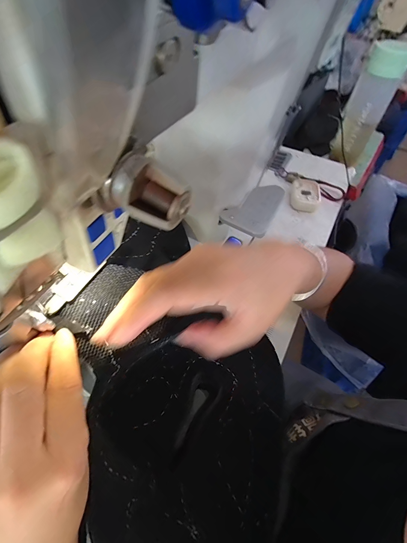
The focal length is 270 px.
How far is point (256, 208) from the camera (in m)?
0.401
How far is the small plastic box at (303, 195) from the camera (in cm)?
55.0
